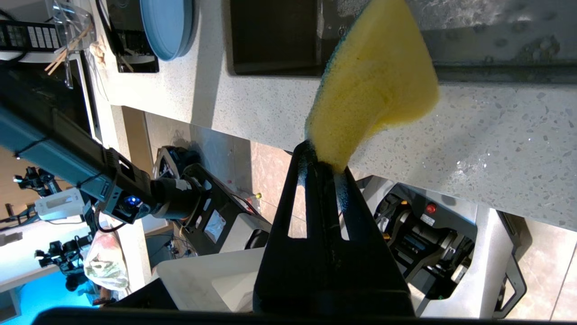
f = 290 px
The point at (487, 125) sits 23.0 centimeters from the camera.
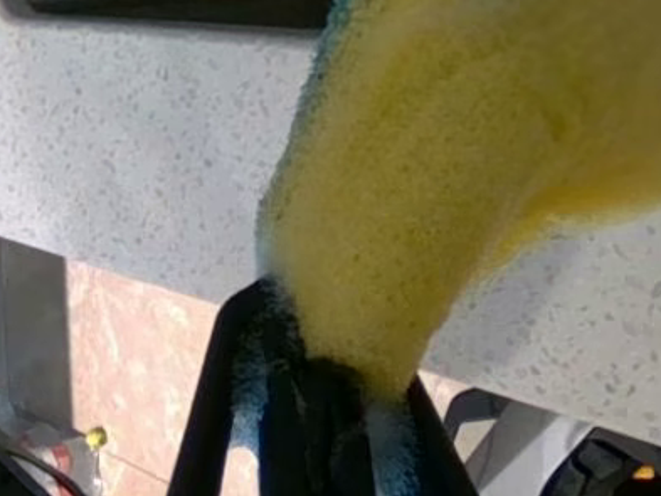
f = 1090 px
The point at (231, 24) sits 42.8 centimeters from the camera.
